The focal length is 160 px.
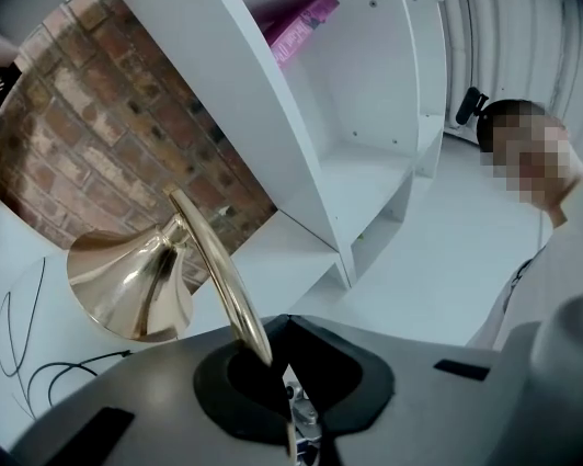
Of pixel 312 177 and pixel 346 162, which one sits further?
pixel 346 162

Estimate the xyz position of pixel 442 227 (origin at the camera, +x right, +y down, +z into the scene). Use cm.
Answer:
(67.1, -2.6, 59.0)

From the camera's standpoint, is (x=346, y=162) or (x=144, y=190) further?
(x=346, y=162)

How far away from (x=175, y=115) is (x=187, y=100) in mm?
43

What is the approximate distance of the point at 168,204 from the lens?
0.36 meters

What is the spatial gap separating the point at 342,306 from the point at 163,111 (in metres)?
0.74

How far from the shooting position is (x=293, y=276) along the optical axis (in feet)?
1.13

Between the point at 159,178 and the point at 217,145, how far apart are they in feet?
0.53

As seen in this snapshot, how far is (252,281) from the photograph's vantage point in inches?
14.90

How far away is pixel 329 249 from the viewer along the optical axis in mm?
344

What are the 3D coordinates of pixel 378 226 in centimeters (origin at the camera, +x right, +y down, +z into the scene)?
(34.4, -2.7, 61.1)

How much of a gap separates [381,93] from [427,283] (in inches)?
26.98

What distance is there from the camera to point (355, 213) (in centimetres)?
35.1

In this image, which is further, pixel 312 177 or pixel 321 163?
pixel 321 163

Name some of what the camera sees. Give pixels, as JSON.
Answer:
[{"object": "curved brass stem", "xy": [219, 273]}]

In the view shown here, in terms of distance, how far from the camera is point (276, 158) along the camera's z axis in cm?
21.6

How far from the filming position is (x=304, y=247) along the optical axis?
1.218 ft

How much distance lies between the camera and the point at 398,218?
579 millimetres
